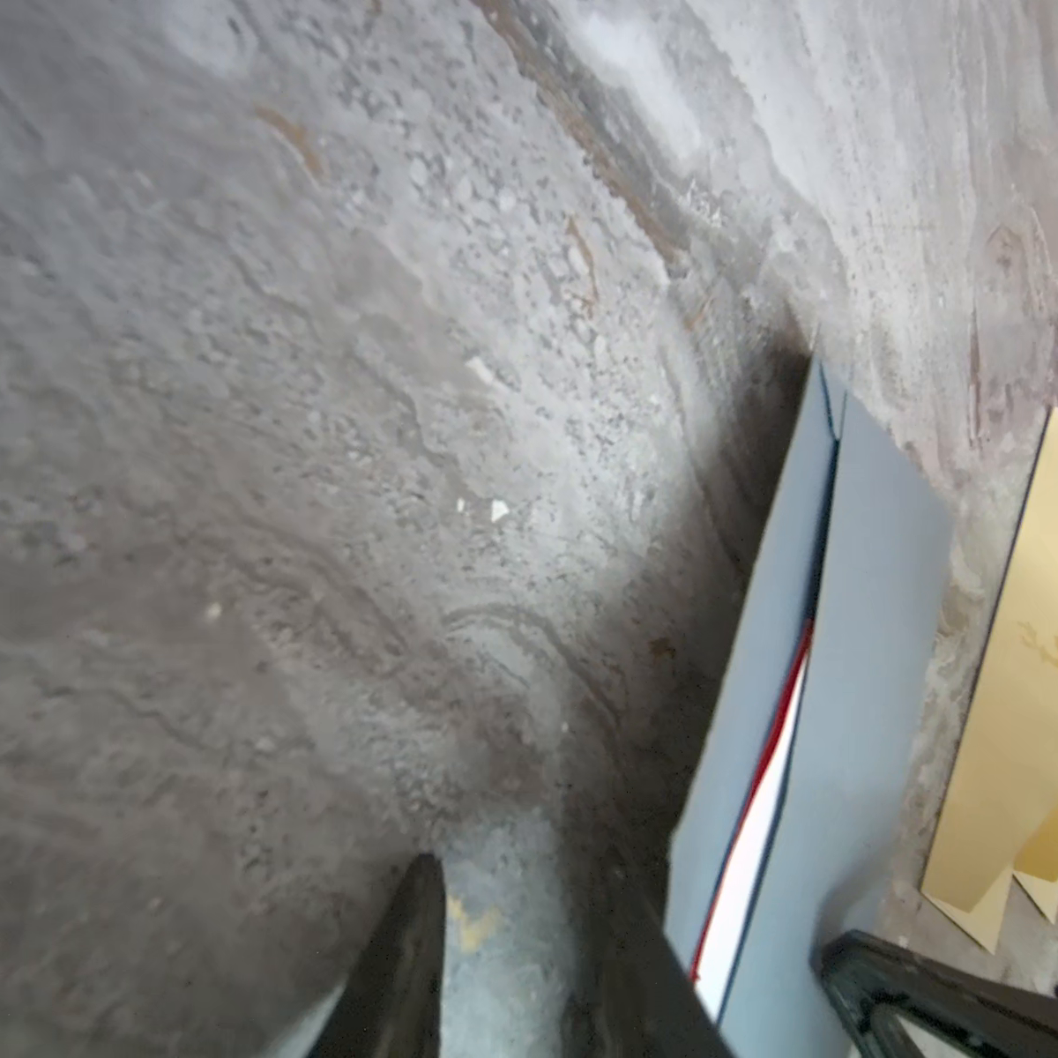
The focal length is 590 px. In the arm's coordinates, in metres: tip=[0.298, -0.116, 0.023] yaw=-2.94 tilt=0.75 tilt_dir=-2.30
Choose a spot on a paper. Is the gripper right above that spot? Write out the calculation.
Paper: pixel (1057, 689)
Spot straight below the gripper: (485, 850)
Gap right in the picture ≈ 0.264 m
Gap up in the picture ≈ -0.014 m (as if seen from straight overhead; perspective puts the point's pixel above the landing spot)
Picture right, in the arm's axes = (cos(yaw), sin(yaw)) = (cos(-2.94), sin(-2.94)) = (-0.980, -0.200)
Picture up, in the arm's axes = (-sin(yaw), cos(yaw)) = (0.200, -0.980)
Move = gap right · picture right + gap up · picture up = 0.264 · (-0.980, -0.200) + (-0.014) · (0.200, -0.980) = (-0.262, -0.039) m
New position = tip + move = (0.298, -0.116) + (-0.262, -0.039) = (0.036, -0.155) m
Distance to move = √((-0.262)² + (-0.039)²) = 0.265 m
Lined up (within 0.02 m)? 0.265 ≥ 0.02, so no
